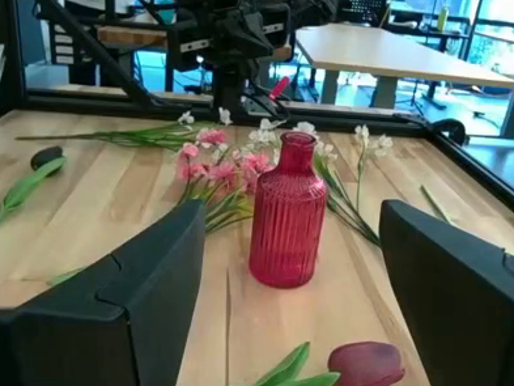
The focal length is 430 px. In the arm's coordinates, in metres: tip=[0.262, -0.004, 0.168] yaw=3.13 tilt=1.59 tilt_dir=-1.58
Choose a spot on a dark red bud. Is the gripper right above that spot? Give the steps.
Dark red bud: at (366, 364)
Where the gripper would land: below the picture
Offset right in the picture ≈ 0.070 m
Offset up in the picture ≈ 0.106 m
Picture right, in the arm's axes = (cos(yaw), sin(yaw)) = (cos(3.13), sin(3.13)) = (-1.000, 0.012)
Picture up, in the arm's axes = (-sin(yaw), cos(yaw)) = (-0.012, -1.000)
Move = offset right × picture right + offset up × picture up = 0.070 × (-1.000, 0.012) + 0.106 × (-0.012, -1.000) = (-0.071, -0.105) m
New position = tip + move = (0.262, -0.004) + (-0.071, -0.105) = (0.191, -0.109) m
Distance to move = √((-0.071)² + (-0.105)²) = 0.127 m
Lined up (within 0.02 m)? 0.127 ≥ 0.02, so no
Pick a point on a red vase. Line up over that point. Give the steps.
Red vase: at (288, 208)
Where the gripper would land: below the picture
Offset right in the picture ≈ 0.020 m
Offset up in the picture ≈ 0.204 m
Picture right, in the arm's axes = (cos(yaw), sin(yaw)) = (cos(3.13), sin(3.13)) = (-1.000, 0.012)
Picture up, in the arm's axes = (-sin(yaw), cos(yaw)) = (-0.012, -1.000)
Move = offset right × picture right + offset up × picture up = 0.020 × (-1.000, 0.012) + 0.204 × (-0.012, -1.000) = (-0.022, -0.204) m
New position = tip + move = (0.262, -0.004) + (-0.022, -0.204) = (0.240, -0.208) m
Distance to move = √((-0.022)² + (-0.204)²) = 0.205 m
Already lined up (within 0.02 m)? 0.205 ≥ 0.02, so no
